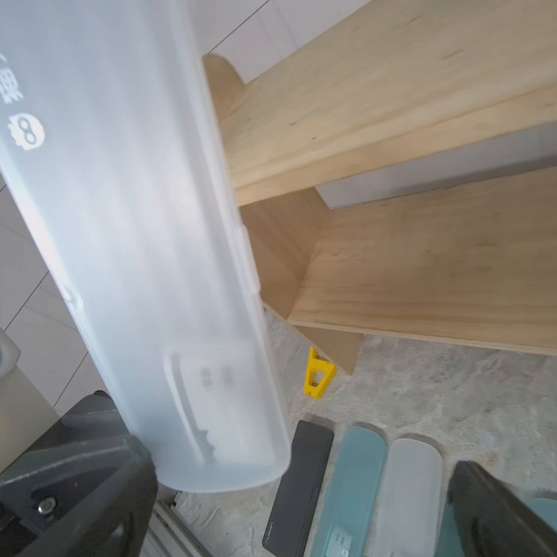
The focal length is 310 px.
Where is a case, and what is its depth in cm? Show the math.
Location: (119, 240)
Opposite edges: (46, 264), (227, 176)
Size in pixels = sqrt((227 - 46)**2 + (264 - 176)**2) = 201 px
Real size ~ 7.0 cm
Distance from the camera = focal length * real size / size in pixels = 310 * 7.0 / 201 = 10.8 cm
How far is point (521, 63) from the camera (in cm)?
12.4
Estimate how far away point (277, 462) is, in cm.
15.3
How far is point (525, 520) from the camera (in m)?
0.07
